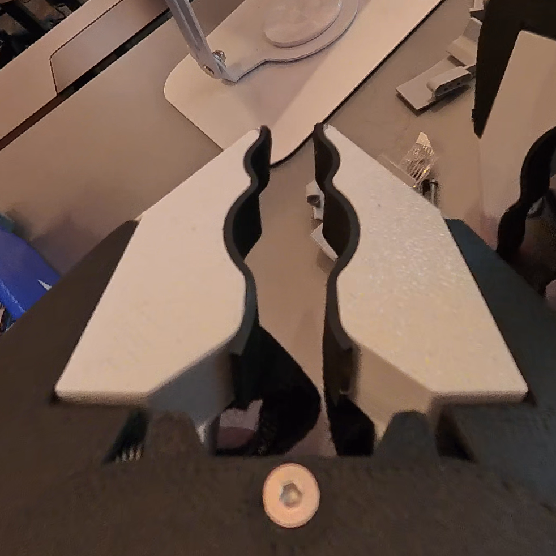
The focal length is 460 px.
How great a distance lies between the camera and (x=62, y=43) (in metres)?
0.489

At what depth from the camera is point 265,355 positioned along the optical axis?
0.522ft

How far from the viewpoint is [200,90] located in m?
0.333

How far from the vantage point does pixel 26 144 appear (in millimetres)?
426

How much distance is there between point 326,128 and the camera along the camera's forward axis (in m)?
0.128

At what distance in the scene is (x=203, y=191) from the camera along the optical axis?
0.102 meters

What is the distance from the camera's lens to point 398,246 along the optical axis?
8.8cm
